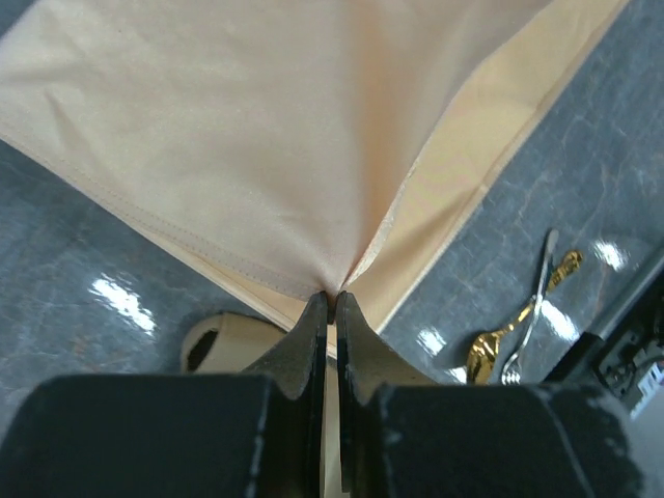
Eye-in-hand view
I want to know how far the point at (x=609, y=265) is from the camera. (in centimeters) Answer in a sentence.
From the viewpoint of this photo, the point at (x=609, y=265) is 38.3 cm away.
In this picture, how far from the camera is the point at (x=264, y=114), in centimeters? Tell me briefly.
The scene depth at the point at (x=264, y=114) is 22.5 cm.
Estimate the real-world distance between the point at (x=497, y=343) and the point at (x=82, y=192). (in centimeters) Answer in a sentence.
The point at (x=497, y=343) and the point at (x=82, y=192) are 31.5 cm apart.
The point at (x=82, y=192) further away than the point at (x=500, y=314)? Return a boolean.
false
distance from camera to the point at (x=520, y=138), in centimeters? Answer in a sentence.
Along the camera's viewing axis, the point at (x=520, y=138) is 31.4 cm out.
